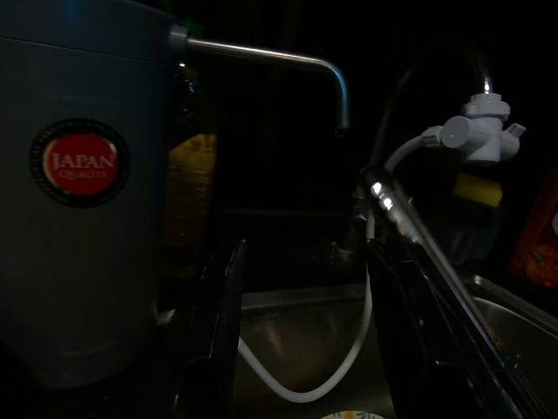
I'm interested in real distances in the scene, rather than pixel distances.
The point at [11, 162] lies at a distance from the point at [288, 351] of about 0.341 m.
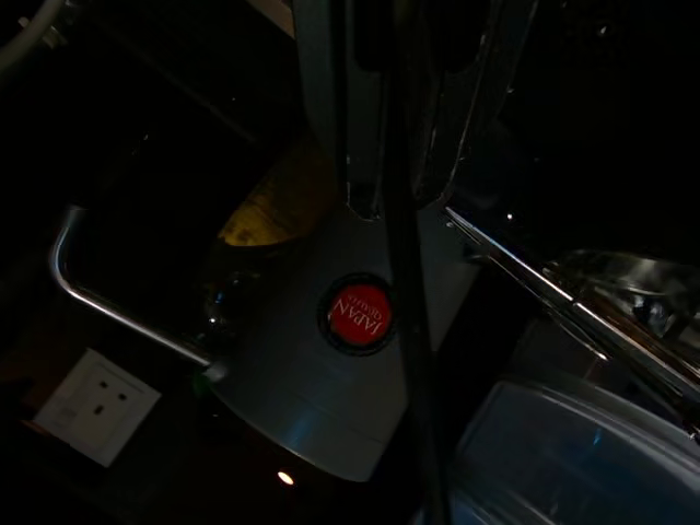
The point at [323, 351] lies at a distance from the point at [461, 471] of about 0.191 m.
